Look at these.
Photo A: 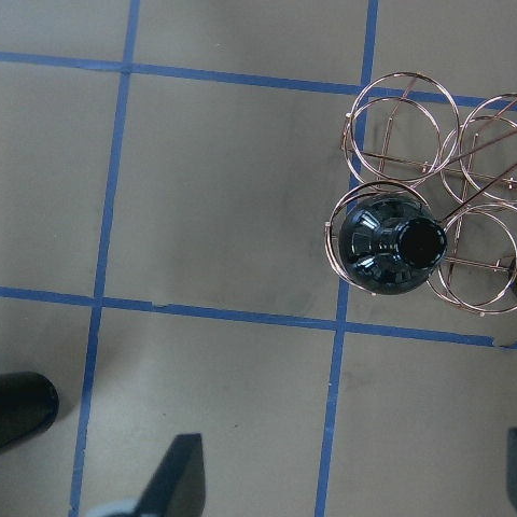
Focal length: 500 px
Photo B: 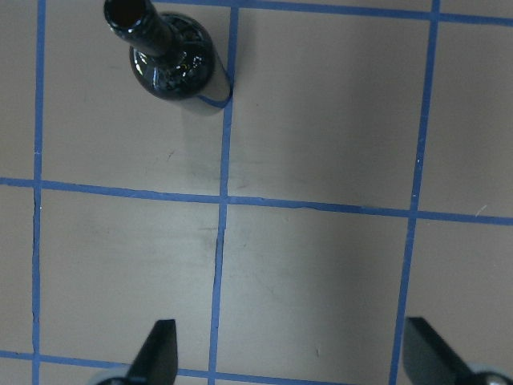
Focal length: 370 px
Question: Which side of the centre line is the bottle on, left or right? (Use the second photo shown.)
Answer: Left

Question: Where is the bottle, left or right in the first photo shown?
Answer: Right

